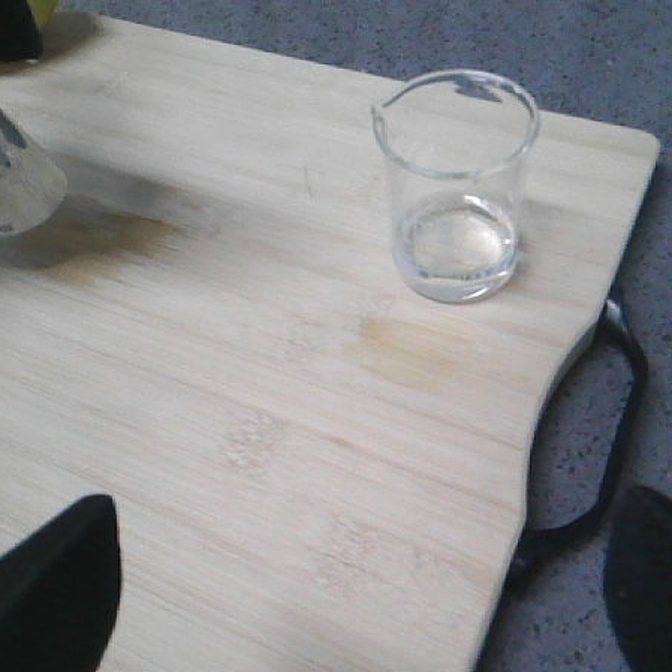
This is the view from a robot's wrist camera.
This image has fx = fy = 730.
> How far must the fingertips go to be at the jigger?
204 millimeters
